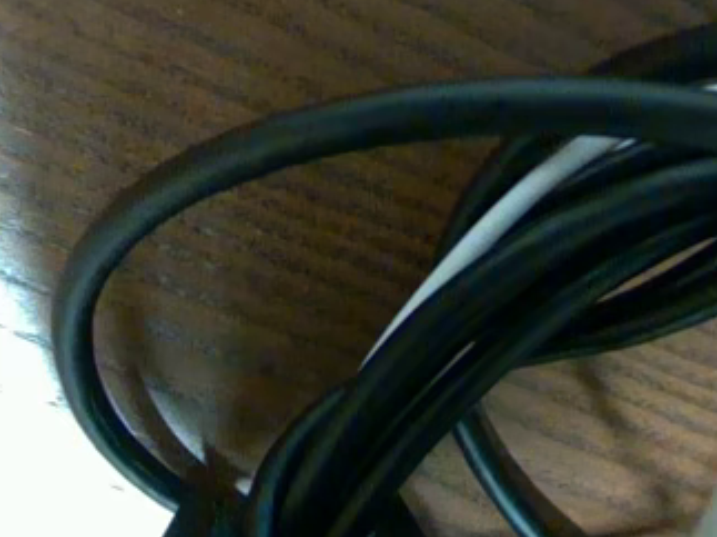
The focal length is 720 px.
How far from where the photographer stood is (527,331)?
0.293ft

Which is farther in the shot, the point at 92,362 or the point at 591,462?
the point at 591,462

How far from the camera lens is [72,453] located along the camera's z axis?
9.7 cm

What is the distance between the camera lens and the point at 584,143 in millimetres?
87

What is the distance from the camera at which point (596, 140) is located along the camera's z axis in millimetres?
87

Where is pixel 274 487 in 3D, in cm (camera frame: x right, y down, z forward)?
(-1.1, 2.7, 8.8)

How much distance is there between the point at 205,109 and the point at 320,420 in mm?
41

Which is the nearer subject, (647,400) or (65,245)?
(65,245)

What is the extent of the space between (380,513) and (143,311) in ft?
0.129

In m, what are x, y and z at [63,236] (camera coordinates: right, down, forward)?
(-0.037, -0.004, 0.088)

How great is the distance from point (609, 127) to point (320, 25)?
35 millimetres

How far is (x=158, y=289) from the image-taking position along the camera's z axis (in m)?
0.092

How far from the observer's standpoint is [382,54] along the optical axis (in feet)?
0.290

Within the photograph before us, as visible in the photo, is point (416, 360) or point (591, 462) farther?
point (591, 462)

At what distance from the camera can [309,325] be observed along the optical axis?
0.097m

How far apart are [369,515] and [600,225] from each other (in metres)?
0.043

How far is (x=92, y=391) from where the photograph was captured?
0.298ft

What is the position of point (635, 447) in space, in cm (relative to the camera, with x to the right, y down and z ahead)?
(4.2, 2.7, 11.4)

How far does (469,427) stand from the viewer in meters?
0.102

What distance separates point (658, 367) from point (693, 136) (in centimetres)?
4.5

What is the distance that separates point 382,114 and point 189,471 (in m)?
0.057
